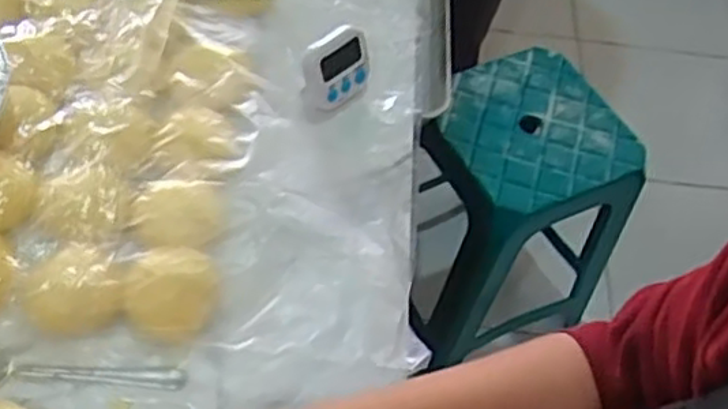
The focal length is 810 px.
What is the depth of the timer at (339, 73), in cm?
68.0
